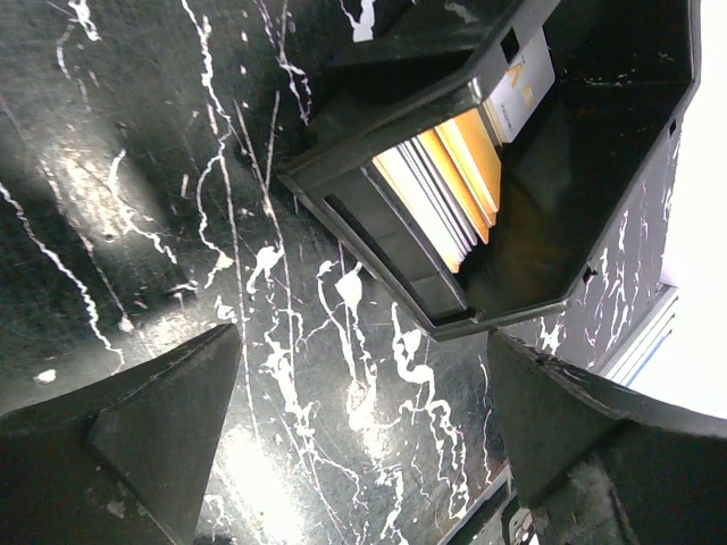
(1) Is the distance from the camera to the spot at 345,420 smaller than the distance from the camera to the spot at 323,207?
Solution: Nope
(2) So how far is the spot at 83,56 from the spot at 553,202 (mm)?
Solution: Straight line: 194 mm.
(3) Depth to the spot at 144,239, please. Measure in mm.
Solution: Roughly 147 mm from the viewpoint.
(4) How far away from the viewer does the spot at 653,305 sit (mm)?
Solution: It's about 549 mm away.
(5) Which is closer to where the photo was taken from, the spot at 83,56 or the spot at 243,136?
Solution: The spot at 83,56 is the nearer one.
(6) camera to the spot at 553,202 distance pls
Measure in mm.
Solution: Depth: 212 mm.
